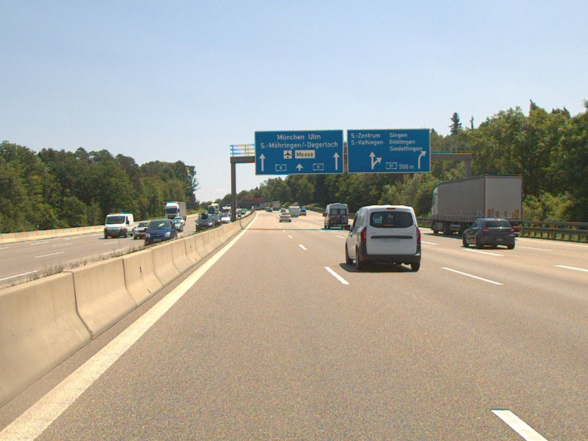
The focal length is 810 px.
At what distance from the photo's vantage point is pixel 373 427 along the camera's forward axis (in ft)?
19.2

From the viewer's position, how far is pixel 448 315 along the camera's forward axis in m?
12.5

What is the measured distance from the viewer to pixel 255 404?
21.7 ft

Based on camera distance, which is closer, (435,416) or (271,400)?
(435,416)

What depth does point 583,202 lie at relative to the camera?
59478 mm

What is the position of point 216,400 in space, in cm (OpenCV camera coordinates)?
(-64, 142, 667)

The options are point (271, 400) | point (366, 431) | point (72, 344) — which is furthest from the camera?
point (72, 344)

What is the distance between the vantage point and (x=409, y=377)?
25.2ft

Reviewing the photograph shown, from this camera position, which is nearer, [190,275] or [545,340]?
[545,340]

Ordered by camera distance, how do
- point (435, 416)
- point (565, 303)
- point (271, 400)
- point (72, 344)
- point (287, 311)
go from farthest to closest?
point (565, 303) > point (287, 311) > point (72, 344) > point (271, 400) > point (435, 416)

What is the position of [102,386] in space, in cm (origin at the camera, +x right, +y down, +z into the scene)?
(-170, 140, 714)

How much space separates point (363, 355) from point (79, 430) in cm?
392

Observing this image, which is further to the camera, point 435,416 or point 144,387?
point 144,387

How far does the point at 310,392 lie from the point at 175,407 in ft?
4.19

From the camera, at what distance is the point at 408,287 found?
17073 mm

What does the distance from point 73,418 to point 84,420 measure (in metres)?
0.09

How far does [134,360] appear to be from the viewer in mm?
8437

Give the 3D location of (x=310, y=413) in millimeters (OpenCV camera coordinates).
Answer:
(130, 1426, 6262)

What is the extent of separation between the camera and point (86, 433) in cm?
567

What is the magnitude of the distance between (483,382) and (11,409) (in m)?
4.13

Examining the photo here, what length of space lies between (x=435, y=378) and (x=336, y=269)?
49.1 ft

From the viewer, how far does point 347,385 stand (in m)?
7.26

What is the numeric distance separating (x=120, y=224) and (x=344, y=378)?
2773 inches
